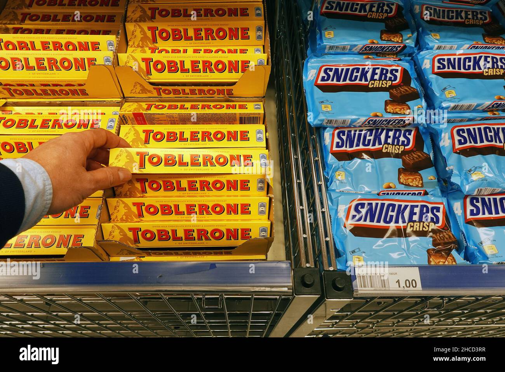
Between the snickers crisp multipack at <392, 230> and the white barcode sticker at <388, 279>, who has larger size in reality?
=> I think the snickers crisp multipack.
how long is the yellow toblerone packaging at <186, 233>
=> Looks like 222 millimetres.
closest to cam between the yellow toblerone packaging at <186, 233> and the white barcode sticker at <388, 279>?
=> The white barcode sticker is nearer.
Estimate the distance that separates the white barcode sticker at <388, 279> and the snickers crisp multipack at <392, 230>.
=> approx 151 millimetres
